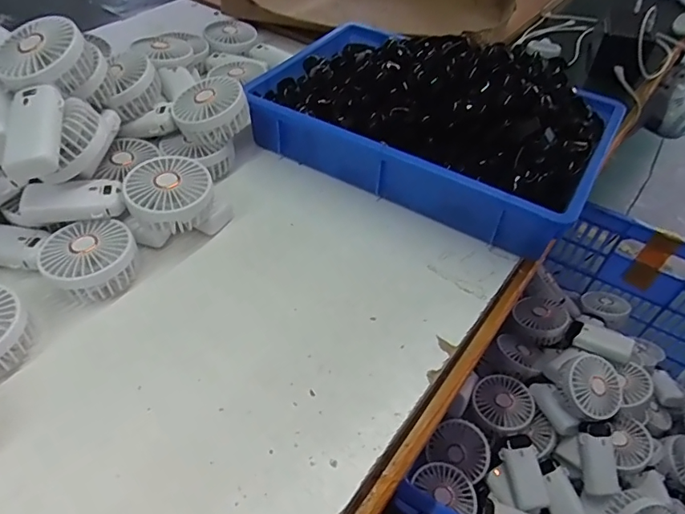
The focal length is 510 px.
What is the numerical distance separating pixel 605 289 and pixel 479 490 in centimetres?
53.2

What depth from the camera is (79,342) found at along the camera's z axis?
0.466 meters

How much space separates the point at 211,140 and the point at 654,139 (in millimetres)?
1332

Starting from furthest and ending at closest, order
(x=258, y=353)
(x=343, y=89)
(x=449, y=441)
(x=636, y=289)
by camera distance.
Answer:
(x=636, y=289) > (x=449, y=441) > (x=343, y=89) > (x=258, y=353)

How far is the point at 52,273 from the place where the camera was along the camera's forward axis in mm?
468

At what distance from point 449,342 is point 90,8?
42.73 inches

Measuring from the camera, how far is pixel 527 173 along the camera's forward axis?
1.847 ft

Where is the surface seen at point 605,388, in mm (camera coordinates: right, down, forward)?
(376, 187, 722)

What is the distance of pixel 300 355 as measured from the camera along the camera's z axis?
1.547ft

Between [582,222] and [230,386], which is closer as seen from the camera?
[230,386]

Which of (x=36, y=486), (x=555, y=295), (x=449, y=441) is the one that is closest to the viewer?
(x=36, y=486)

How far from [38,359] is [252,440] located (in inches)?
8.26

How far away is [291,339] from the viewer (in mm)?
483

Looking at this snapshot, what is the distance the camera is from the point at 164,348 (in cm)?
47.8

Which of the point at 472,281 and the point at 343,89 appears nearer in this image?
the point at 472,281

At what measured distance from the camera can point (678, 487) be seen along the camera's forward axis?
0.826 metres

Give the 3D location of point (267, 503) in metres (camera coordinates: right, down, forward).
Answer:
(-0.056, 0.185, 0.380)

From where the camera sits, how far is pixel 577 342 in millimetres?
830

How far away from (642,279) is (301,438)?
851 mm

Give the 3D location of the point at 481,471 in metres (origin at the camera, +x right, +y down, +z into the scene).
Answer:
(0.195, 0.301, 0.710)

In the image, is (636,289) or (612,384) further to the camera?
(636,289)

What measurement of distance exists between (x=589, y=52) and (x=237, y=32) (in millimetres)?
695

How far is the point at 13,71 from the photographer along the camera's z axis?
1.617 ft
